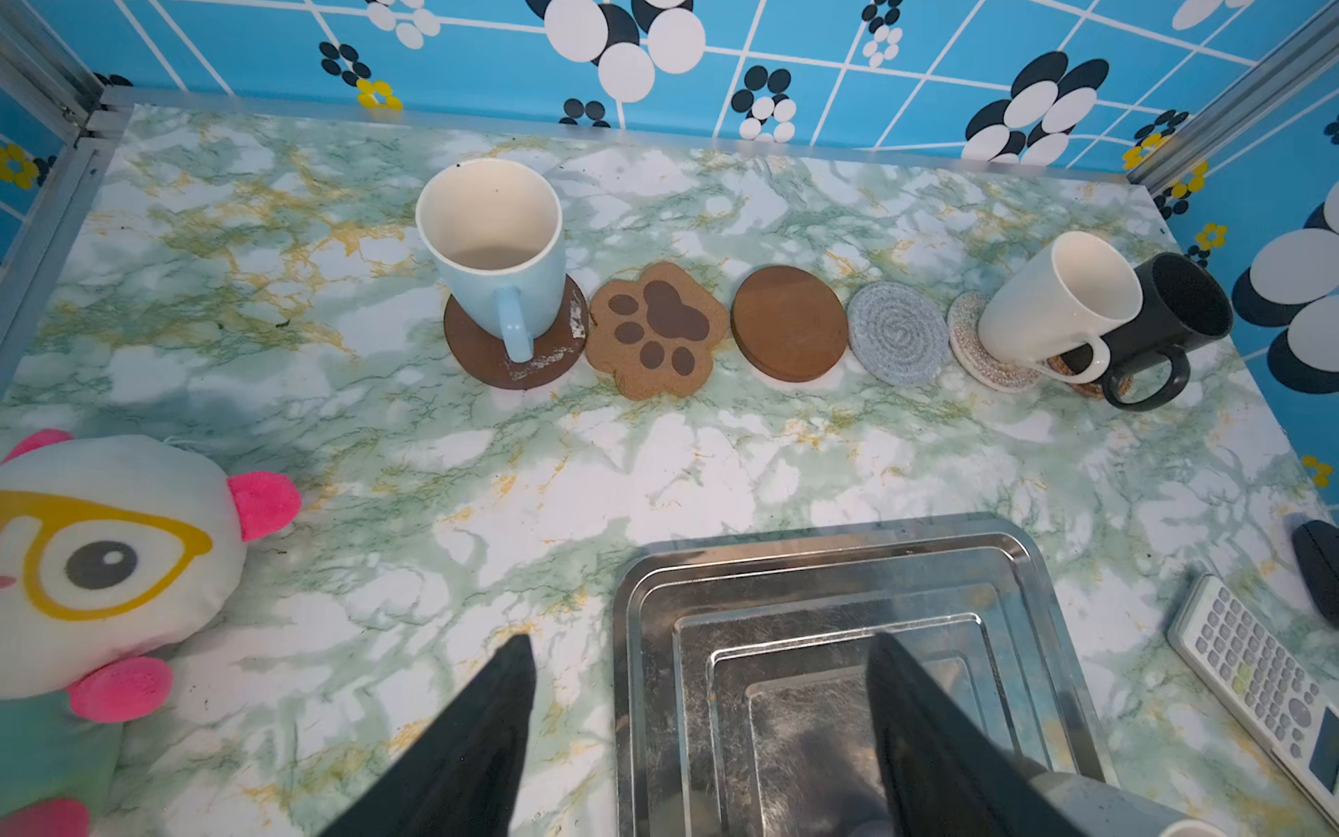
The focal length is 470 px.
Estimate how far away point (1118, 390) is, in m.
0.451
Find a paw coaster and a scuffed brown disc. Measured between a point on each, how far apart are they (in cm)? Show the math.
Paw coaster: pixel (662, 323), depth ≈ 41.3 cm
Scuffed brown disc: pixel (788, 315), depth ≈ 43.4 cm
Offset across the image ≈ 11.5 cm
Depth offset = 43.4 - 41.3 = 2.1 cm
Total distance = √(offset across the image² + depth offset²) = √(11.5² + 2.1²) = 11.7 cm
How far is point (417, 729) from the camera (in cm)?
28.8
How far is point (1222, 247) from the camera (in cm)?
60.8
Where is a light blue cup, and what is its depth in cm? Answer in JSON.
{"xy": [490, 210], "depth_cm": 32.5}
